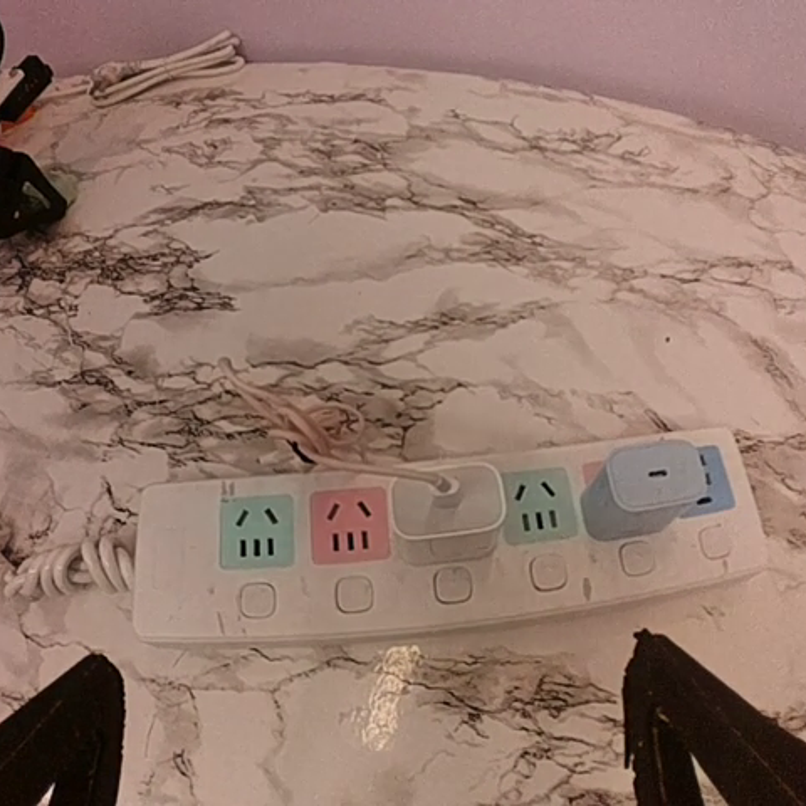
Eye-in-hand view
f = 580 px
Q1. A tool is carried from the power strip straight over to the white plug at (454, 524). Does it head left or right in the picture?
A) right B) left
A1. A

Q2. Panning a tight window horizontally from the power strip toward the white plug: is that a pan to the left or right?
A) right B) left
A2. A

